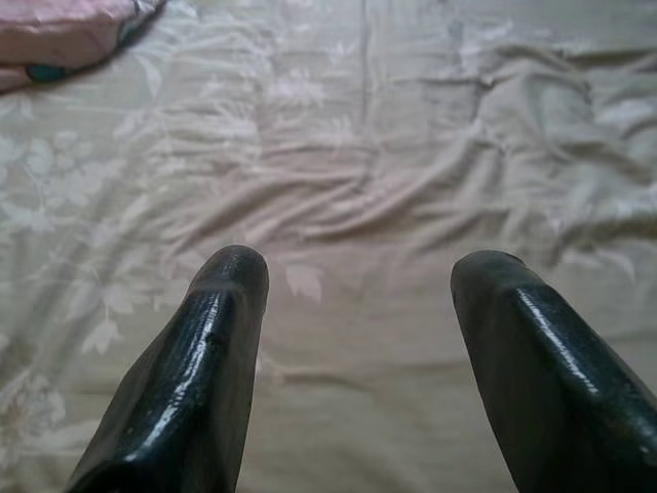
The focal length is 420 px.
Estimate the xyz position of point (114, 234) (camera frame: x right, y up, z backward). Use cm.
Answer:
(-20.8, 1.2, -39.8)

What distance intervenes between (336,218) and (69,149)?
326 millimetres

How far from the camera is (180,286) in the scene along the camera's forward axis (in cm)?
36.3

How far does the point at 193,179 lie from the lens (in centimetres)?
44.4

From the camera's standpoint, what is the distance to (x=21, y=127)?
0.49 m

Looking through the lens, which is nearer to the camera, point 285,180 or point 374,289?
point 374,289

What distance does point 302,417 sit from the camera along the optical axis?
296 mm

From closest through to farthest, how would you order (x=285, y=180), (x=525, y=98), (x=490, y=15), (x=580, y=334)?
1. (x=580, y=334)
2. (x=285, y=180)
3. (x=525, y=98)
4. (x=490, y=15)

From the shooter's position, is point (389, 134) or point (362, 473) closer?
point (362, 473)

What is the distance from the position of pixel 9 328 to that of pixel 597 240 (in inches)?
20.65

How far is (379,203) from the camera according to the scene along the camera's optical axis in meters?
0.42

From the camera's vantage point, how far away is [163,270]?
0.37m

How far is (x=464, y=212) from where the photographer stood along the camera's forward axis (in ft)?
1.34

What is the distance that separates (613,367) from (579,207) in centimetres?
40.9

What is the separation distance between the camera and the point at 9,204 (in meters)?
0.42

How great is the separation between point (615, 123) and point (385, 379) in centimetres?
43.2

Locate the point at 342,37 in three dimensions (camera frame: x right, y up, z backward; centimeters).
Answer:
(2.1, 31.9, -62.1)

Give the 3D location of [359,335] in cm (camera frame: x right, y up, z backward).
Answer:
(2.5, -7.1, -33.3)

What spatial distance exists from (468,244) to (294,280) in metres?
0.17

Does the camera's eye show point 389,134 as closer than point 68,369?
No

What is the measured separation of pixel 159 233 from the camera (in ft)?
1.31

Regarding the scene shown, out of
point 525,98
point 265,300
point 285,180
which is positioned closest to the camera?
point 265,300

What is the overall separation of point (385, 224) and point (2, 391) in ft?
1.12
